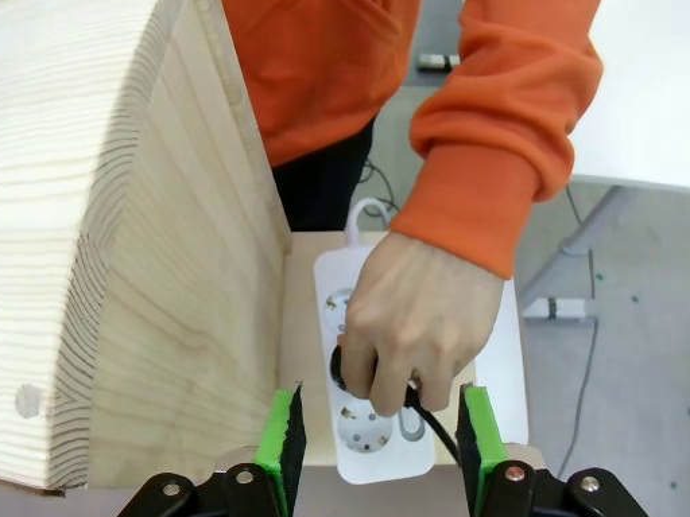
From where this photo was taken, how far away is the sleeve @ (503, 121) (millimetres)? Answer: Roughly 250 mm.
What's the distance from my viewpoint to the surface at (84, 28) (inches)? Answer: Roughly 5.5 in.
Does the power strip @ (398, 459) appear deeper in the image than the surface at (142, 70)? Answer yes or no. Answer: Yes.
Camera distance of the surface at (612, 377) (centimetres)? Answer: Roughly 126.2 cm.
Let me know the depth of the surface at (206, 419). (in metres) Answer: Roughly 0.216 m.
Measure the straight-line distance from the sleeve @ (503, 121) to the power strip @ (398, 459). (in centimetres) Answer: Roughly 23.0 cm.
